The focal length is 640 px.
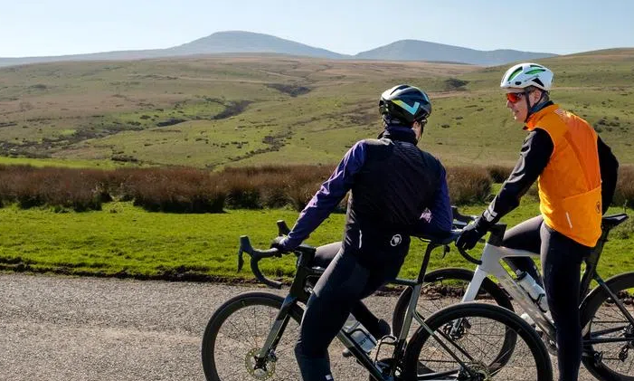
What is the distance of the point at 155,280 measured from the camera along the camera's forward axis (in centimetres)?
985

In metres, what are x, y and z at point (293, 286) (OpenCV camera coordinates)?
(-0.17, 0.72, 4.82)

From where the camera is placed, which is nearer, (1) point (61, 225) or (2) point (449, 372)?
(2) point (449, 372)

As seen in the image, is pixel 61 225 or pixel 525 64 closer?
pixel 525 64

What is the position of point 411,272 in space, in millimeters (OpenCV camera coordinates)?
(1479, 1292, 10056)

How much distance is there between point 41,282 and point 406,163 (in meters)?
7.40

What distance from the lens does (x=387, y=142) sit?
13.7ft

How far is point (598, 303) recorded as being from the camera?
5.40 metres

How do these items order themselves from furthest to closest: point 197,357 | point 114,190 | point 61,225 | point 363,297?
point 114,190 > point 61,225 > point 197,357 > point 363,297

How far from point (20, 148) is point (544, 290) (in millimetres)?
76309

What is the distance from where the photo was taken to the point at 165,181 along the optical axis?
74.0 ft

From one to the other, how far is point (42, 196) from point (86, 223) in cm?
547

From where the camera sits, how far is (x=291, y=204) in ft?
70.6

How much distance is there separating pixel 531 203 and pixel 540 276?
51.2ft

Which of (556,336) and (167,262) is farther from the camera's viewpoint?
(167,262)

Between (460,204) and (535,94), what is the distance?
52.9 feet

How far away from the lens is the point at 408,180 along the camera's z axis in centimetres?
417

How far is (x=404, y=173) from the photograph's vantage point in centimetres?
415

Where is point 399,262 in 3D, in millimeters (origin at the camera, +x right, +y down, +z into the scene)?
(561, 492, 4356)

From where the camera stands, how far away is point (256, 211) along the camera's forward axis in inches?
814

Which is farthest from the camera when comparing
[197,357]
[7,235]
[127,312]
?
[7,235]

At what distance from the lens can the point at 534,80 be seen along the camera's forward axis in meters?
4.82

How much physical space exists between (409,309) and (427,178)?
3.53 feet
